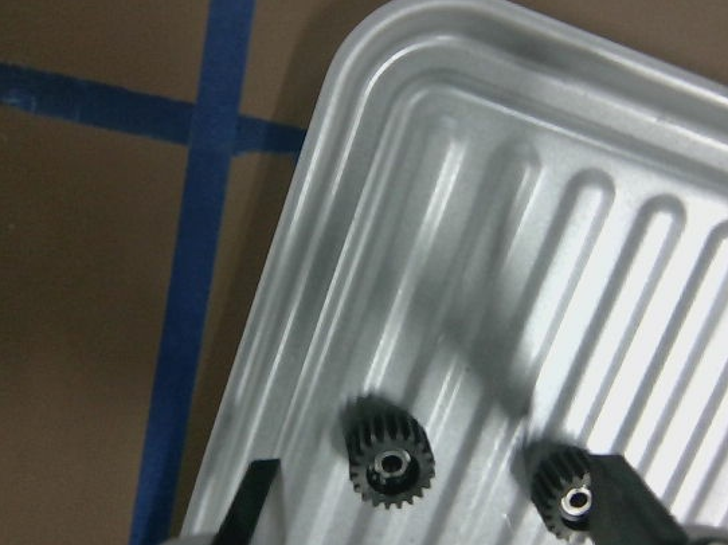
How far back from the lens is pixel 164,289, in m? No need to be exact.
roughly 0.16 m
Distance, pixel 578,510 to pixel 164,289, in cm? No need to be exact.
roughly 11 cm
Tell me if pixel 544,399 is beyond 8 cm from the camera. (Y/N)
Y
